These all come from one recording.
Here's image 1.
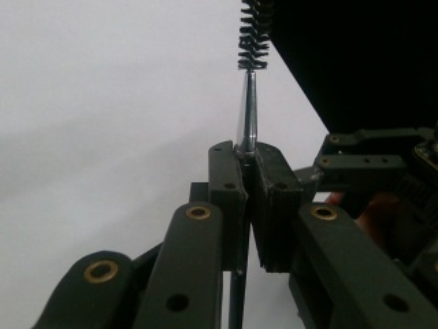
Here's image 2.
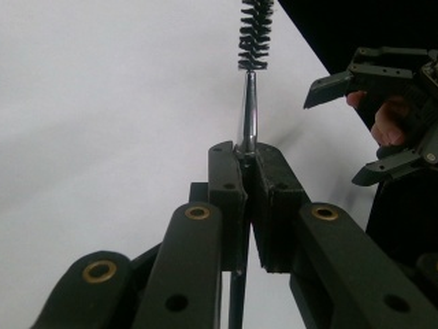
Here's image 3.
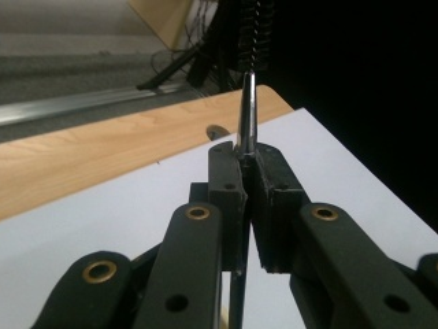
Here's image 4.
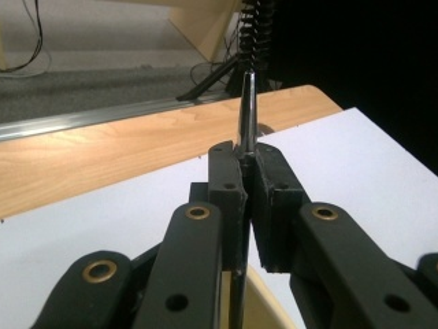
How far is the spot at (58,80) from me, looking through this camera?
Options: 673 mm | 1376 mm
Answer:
1376 mm
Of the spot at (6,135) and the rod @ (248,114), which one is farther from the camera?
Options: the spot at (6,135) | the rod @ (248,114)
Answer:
the spot at (6,135)
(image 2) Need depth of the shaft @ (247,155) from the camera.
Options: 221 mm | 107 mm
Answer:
107 mm
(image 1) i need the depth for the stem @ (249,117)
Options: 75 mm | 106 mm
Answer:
106 mm
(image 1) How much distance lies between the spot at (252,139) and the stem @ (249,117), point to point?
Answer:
8 mm
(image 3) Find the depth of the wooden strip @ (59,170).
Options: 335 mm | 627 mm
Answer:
335 mm
